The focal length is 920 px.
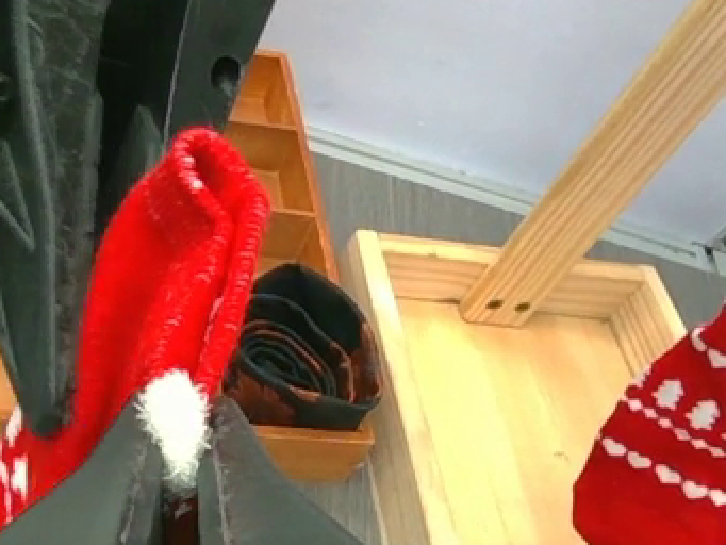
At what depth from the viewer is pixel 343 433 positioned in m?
0.516

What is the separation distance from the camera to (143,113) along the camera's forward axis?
197 millimetres

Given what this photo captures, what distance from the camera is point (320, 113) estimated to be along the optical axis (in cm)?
82.1

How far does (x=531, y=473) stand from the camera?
60.6 cm

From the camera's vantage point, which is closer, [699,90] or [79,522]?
[79,522]

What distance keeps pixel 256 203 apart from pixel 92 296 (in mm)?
44

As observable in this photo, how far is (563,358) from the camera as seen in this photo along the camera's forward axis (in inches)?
26.97

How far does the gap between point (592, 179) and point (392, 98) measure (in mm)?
273

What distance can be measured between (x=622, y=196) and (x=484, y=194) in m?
0.203

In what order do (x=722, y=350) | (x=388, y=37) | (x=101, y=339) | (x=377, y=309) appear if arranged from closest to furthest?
(x=101, y=339), (x=722, y=350), (x=377, y=309), (x=388, y=37)

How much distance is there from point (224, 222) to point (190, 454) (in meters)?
0.042

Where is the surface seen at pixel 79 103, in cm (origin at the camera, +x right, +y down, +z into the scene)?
(-5.6, -3.4, 17.7)

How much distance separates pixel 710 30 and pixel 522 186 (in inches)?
14.97

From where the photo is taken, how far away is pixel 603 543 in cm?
43.1

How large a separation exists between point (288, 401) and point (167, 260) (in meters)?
0.350

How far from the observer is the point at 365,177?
749 millimetres

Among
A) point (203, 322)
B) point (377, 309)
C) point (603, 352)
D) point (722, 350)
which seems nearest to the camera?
point (203, 322)

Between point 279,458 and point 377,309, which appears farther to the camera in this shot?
point 377,309

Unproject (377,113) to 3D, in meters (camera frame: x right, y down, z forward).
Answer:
(0.009, -0.138, 0.822)

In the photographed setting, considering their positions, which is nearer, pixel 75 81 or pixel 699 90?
pixel 75 81

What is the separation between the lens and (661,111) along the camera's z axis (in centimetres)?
54.3

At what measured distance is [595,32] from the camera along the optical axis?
0.767m

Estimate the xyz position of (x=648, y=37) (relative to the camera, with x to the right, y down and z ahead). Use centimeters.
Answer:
(21.5, -18.2, 76.9)
